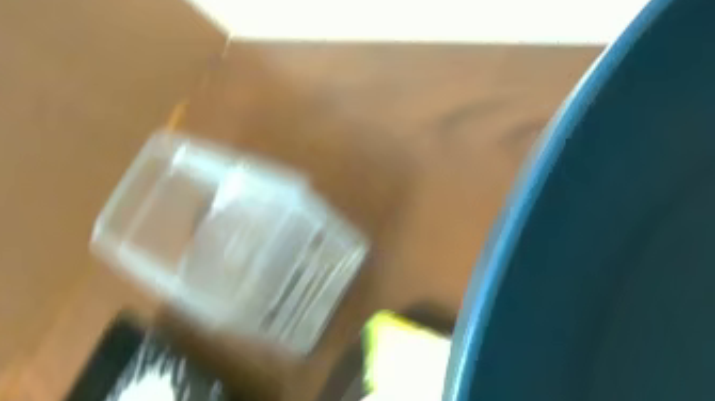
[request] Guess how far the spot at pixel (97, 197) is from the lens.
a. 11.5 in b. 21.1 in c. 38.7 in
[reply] c
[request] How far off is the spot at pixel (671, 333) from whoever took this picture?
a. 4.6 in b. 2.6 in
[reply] a
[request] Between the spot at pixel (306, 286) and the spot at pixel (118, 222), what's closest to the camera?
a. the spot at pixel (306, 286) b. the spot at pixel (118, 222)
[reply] a
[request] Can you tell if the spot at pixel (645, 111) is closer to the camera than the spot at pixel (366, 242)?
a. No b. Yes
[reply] b
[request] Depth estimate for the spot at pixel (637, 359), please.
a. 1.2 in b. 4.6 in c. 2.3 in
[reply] b
